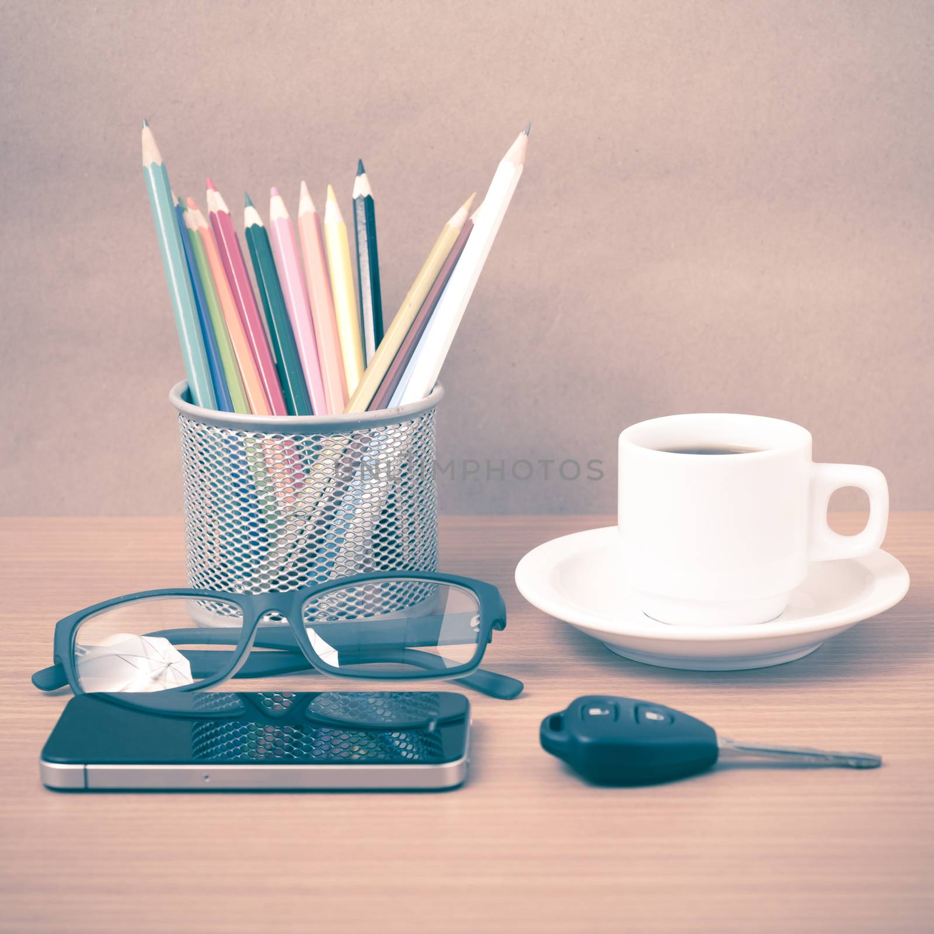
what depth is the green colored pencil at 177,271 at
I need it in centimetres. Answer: 51.6 centimetres.
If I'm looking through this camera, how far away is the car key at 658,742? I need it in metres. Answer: 0.422 metres.
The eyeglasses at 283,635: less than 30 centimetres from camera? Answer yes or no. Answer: No.
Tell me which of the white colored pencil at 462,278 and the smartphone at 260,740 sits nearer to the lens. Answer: The smartphone.
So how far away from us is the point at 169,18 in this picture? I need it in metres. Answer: 0.617 metres.
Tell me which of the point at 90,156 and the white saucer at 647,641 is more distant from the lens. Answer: The point at 90,156.
